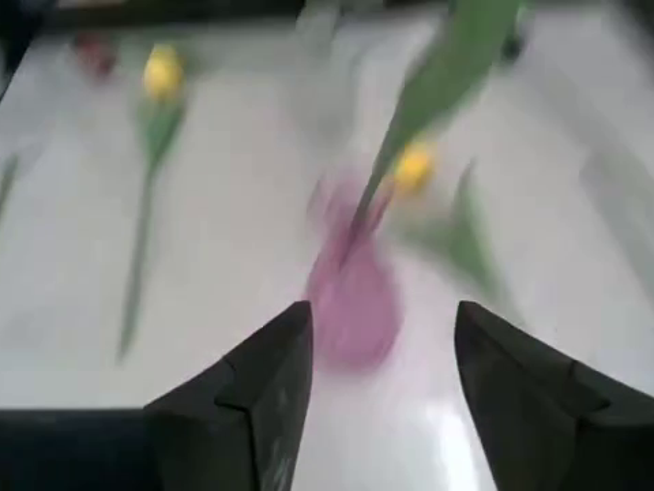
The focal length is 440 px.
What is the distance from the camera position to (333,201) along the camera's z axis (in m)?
0.373

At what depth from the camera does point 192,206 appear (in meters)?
0.378

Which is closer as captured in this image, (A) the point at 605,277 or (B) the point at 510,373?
(B) the point at 510,373

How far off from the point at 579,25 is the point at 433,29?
0.168 m

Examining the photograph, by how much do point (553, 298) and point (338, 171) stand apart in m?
0.202

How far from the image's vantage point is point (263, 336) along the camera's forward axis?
0.277ft

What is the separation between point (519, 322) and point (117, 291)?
295 millimetres

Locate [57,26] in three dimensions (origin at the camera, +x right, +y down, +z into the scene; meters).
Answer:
(-0.319, -0.260, 0.532)

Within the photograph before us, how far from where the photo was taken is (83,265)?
352 millimetres

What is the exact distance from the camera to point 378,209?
1.200 feet

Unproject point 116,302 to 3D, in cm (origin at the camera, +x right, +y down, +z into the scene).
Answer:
(-15.6, 4.2, 33.2)

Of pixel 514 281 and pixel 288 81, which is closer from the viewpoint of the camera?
pixel 514 281

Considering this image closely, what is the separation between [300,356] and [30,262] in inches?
13.91

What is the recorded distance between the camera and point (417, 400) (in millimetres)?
278

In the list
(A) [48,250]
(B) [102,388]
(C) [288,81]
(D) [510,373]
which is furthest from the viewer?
(C) [288,81]

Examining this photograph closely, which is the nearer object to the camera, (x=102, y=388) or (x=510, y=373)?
(x=510, y=373)

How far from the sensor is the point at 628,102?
420mm

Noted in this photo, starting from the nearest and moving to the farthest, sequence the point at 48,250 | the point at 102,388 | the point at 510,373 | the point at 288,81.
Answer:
1. the point at 510,373
2. the point at 102,388
3. the point at 48,250
4. the point at 288,81

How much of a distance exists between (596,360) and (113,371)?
323 mm

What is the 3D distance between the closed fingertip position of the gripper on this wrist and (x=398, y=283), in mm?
222

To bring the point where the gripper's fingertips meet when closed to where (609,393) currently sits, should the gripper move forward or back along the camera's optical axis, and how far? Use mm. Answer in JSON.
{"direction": "back", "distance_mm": 47}

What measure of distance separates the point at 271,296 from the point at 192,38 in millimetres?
348

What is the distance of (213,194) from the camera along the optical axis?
15.14 inches

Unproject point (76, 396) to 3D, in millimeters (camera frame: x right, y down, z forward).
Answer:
(-165, 99, 294)

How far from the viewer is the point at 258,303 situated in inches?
12.78

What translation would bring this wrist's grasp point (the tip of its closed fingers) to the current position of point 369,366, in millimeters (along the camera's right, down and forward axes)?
(14, 62, 185)

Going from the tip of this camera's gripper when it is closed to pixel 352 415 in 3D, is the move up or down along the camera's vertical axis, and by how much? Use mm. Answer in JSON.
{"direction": "down", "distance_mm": 88}
